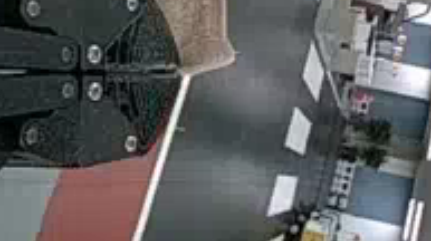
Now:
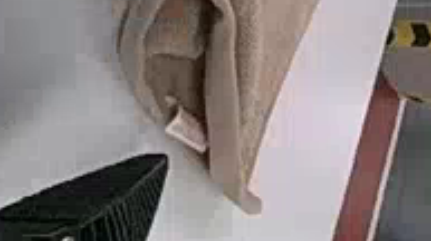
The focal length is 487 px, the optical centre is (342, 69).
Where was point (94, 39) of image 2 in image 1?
out of view
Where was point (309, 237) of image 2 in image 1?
out of view
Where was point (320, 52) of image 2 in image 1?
out of view
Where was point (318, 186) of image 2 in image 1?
out of view
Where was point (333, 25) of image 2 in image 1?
out of view
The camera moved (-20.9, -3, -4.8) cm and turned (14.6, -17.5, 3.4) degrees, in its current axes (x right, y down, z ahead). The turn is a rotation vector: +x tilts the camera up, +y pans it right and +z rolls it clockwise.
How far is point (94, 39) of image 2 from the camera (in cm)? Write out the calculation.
Match in image 1: out of view, so can't triangulate
Depth by eye ≈ 20.4 cm
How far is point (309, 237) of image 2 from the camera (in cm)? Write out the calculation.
Match in image 1: out of view, so can't triangulate
Depth by eye ≈ 39.3 cm
